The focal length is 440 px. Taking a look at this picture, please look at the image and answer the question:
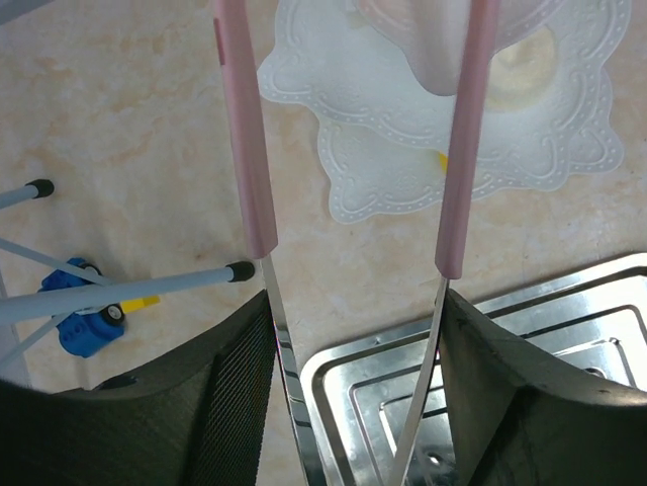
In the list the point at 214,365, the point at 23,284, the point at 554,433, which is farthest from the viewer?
the point at 23,284

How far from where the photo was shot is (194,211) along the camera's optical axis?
453 millimetres

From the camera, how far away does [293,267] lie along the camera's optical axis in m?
0.427

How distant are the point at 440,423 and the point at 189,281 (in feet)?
0.842

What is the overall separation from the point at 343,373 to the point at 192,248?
0.642 feet

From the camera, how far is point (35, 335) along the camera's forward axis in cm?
50.1

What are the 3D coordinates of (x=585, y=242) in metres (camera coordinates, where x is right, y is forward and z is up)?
(0.226, 0.358, 0.000)

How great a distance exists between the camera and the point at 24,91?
1.651 feet

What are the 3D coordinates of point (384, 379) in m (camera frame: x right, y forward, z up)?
(0.058, 0.406, -0.127)

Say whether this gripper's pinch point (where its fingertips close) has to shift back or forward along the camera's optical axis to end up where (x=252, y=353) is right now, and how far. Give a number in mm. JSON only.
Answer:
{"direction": "back", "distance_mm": 41}

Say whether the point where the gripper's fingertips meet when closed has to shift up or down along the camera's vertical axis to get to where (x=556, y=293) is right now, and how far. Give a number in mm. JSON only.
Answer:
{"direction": "down", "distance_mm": 24}

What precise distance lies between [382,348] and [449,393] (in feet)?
0.940

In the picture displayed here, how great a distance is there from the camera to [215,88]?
0.443 m

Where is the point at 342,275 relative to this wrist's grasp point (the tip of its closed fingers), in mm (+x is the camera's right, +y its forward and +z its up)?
(6, 266, -12)

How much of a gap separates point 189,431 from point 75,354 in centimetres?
46.6

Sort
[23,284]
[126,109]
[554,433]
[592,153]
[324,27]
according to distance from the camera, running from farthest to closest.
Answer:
[23,284] > [126,109] > [592,153] > [324,27] > [554,433]

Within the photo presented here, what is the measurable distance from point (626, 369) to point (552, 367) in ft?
1.168

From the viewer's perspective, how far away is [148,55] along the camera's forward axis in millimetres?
462

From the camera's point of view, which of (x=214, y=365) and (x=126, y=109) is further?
(x=126, y=109)

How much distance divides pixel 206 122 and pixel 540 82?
321 mm

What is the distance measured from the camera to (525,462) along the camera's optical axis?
2.75 inches

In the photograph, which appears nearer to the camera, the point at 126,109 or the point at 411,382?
the point at 411,382

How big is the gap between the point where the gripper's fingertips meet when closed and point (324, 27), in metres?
0.187

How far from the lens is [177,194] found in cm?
45.8

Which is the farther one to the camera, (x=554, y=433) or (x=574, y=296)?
(x=574, y=296)

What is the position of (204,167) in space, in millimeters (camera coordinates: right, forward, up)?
(-118, 449, 76)

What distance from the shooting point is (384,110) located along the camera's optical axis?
0.858ft
